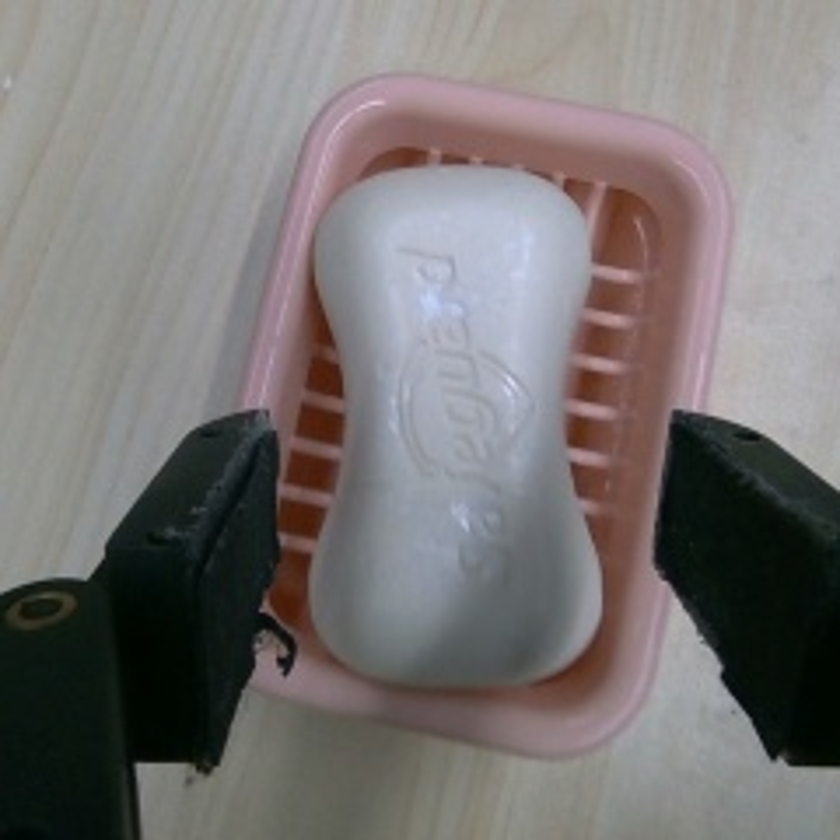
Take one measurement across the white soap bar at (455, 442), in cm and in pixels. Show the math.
True span ≈ 8.9 cm
Endpoints: (455, 169), (455, 687)
Span in pixels = 687 - 169 = 518 px
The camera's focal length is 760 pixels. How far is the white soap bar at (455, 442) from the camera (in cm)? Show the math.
Depth = focal length · true span / span in pixels = 760 · 8.9 / 518 = 13.1 cm
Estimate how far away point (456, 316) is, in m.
0.13
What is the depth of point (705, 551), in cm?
9.0
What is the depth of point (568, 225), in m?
0.13
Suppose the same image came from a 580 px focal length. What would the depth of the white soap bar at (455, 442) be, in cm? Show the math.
Depth = focal length · true span / span in pixels = 580 · 8.9 / 518 = 10.0 cm
